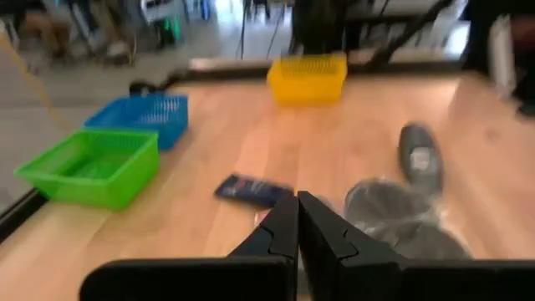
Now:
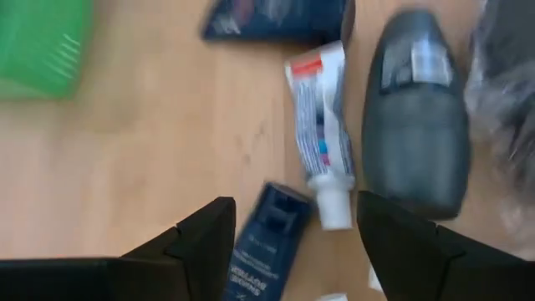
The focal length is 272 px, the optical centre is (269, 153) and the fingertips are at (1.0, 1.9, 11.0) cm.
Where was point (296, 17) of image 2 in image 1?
[264, 192]
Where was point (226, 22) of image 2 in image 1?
[230, 189]
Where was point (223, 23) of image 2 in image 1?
[229, 189]
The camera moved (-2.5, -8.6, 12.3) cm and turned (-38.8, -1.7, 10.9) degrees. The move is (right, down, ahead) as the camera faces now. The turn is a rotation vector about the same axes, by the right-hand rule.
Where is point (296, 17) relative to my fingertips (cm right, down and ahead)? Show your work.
Same point in image 1: (264, 192)
Lens distortion: small
With the camera's turn undone = (264, 192) rotated by (38.8, 1.7, -10.9) degrees = (261, -7)
Parallax in x = 261 - 296 = -35 px
Pixels from centre = 261 - 269 = -8 px
Depth = (focal length · move right - pixels from centre · move ahead) / parallax = (272 · (-2.5) - (-8) · 12.3) / (-35) = (-680 - (-98.4)) / (-35) = -581.6 / (-35) = 16.6 cm
Right of the camera = (x - centre x) · depth / focal length = (296 - 269) · 16.6 / 272 = 1.6 cm
Down from the camera = (y - centre y) · depth / focal length = (17 - 153) · 16.6 / 272 = -8.3 cm
Offset = (right, down, depth) - fingertips = (1.6, -8.3, 16.6) - (1.0, 1.9, 11.0) = (0.6, -10.2, 5.6) cm
Between the fingers? no
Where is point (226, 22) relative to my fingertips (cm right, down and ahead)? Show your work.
Same point in image 1: (230, 189)
Lens distortion: small
With the camera's turn undone = (230, 189) rotated by (38.8, 1.7, -10.9) degrees = (222, -3)
Parallax in y = -3 - 22 = -25 px
Pixels from centre = -3 - 153 = -156 px
Depth = (focal length · move down - pixels from centre · move ahead) / parallax = (272 · (-8.6) - (-156) · 12.3) / (-25) = (-2339.2 - (-1918.8)) / (-25) = -420.4 / (-25) = 16.8 cm
Right of the camera = (x - centre x) · depth / focal length = (226 - 269) · 16.8 / 272 = -2.7 cm
Down from the camera = (y - centre y) · depth / focal length = (22 - 153) · 16.8 / 272 = -8.1 cm
Offset = (right, down, depth) - fingertips = (-2.7, -8.1, 16.8) - (1.0, 1.9, 11.0) = (-3.7, -10.0, 5.8) cm
Between the fingers? no
